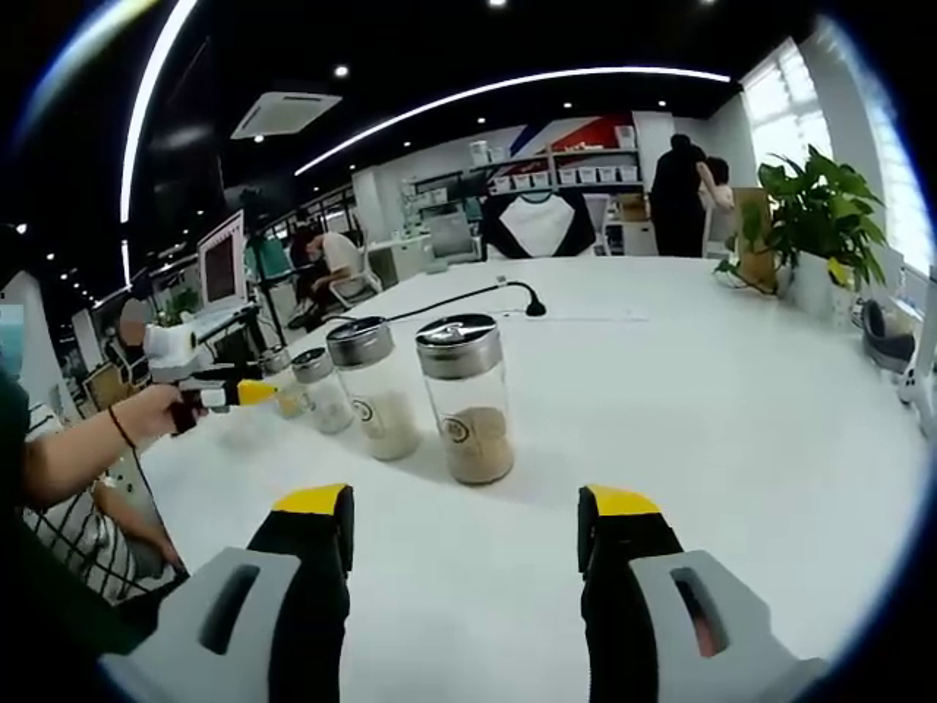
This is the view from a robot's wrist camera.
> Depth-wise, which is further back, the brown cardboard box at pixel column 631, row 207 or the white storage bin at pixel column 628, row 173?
the white storage bin
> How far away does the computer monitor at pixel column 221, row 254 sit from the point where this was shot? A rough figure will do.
approx. 24 inches
